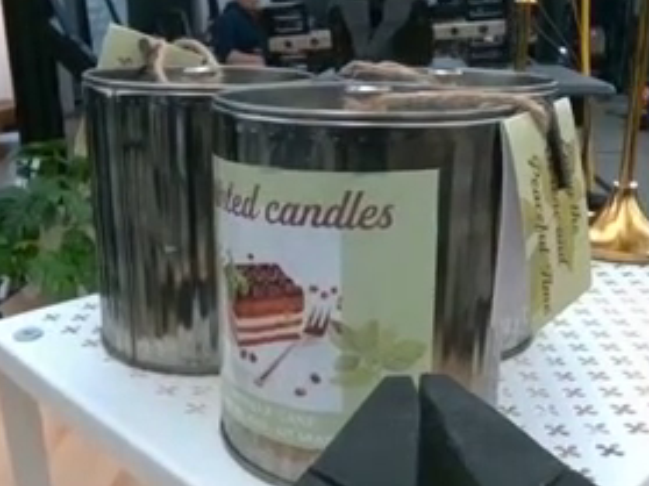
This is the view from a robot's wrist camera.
1. Could you check which is nearer to the camera, pixel (352, 208) or pixel (50, 122)? Tell me briefly.
Closer: pixel (352, 208)
2. So how much further back is pixel (22, 196) than the tins at (308, 273), then? Roughly is fine. Tell me briefly.
491 millimetres.
3. Is pixel (73, 68) nearer to the camera than pixel (517, 405), or the other way round? Tell me briefly.
It looks like pixel (517, 405) is nearer.
4. From the camera's viewpoint, is pixel (163, 438) closer in than pixel (354, 363)? Return a boolean.
false
5. How long would a straight line from pixel (22, 196) to the tins at (308, 273) be? Roughly is fine. Tell me briefly.
The distance is about 554 millimetres.
